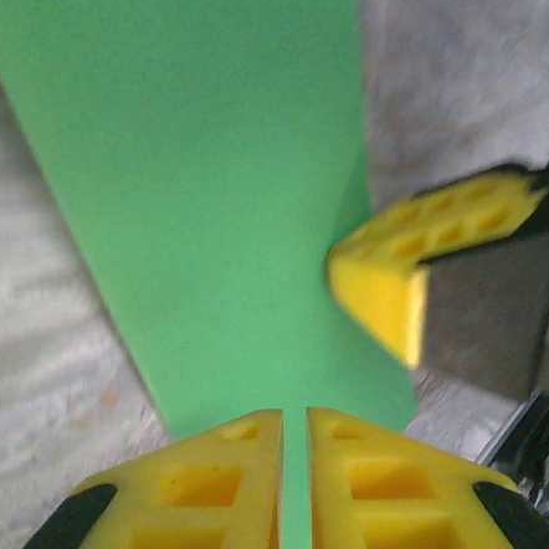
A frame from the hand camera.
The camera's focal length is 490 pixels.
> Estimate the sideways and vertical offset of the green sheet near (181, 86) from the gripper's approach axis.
0.027 meters left; 0.057 meters up
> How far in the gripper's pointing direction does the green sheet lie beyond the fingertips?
About 0.054 meters
